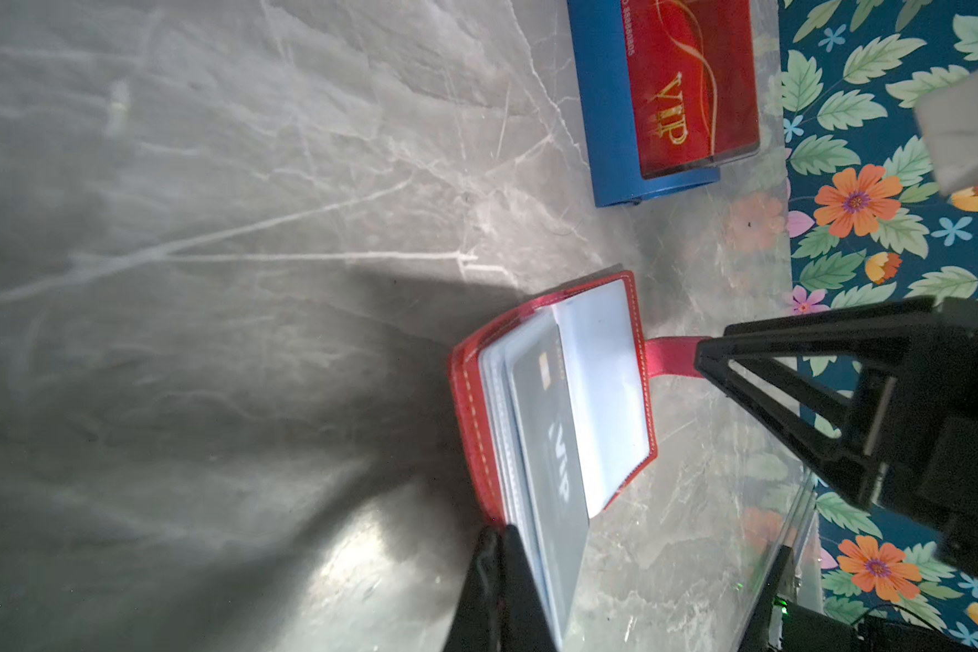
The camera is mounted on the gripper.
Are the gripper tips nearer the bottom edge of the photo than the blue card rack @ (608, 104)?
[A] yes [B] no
A

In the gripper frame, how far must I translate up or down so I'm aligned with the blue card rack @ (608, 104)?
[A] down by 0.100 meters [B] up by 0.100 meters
B

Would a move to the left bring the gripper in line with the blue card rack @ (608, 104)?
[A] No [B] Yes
A

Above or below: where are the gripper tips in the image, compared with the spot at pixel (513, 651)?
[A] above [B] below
A

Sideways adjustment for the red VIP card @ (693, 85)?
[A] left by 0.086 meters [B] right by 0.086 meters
B

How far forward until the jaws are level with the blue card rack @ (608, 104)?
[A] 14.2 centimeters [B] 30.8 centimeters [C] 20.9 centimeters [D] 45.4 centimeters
A

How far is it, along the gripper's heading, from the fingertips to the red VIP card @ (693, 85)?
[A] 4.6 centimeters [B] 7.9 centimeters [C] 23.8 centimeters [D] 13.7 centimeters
D

